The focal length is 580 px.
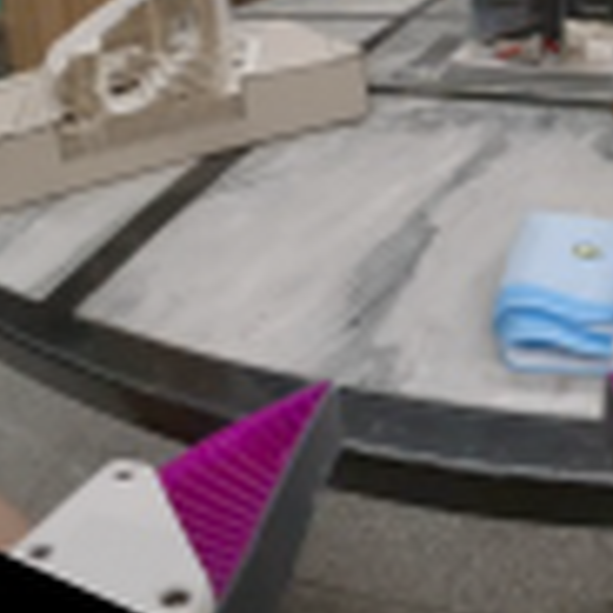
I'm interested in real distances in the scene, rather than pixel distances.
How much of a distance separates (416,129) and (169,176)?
1.010ft

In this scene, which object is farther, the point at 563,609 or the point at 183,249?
the point at 563,609

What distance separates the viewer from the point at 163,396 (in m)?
0.38

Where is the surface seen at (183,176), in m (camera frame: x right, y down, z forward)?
(-0.145, -0.141, 0.651)

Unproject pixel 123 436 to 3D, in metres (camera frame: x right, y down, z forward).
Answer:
(-0.348, 0.253, 1.031)

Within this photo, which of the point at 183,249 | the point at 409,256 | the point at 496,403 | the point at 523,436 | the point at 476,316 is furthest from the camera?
the point at 183,249

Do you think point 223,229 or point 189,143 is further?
point 189,143

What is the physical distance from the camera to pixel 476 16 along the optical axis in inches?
37.40

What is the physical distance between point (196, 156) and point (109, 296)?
276 mm

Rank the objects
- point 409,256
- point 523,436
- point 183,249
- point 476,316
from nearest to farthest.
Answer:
1. point 523,436
2. point 476,316
3. point 409,256
4. point 183,249

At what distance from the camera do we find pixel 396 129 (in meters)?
0.70

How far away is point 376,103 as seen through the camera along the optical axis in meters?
0.79

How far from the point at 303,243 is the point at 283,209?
0.07m

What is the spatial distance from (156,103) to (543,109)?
1.648 ft

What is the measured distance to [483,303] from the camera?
1.355 feet

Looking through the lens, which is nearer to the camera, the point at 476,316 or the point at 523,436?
the point at 523,436

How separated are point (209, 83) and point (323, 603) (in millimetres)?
659

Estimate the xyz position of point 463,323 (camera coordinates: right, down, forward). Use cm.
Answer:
(10.8, 1.3, 39.8)

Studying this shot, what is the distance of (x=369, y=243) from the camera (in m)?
0.50

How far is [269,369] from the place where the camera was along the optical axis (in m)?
0.39

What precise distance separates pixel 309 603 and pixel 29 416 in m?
0.68

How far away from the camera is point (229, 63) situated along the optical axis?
64.5 cm

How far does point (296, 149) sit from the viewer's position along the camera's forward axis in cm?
67.8
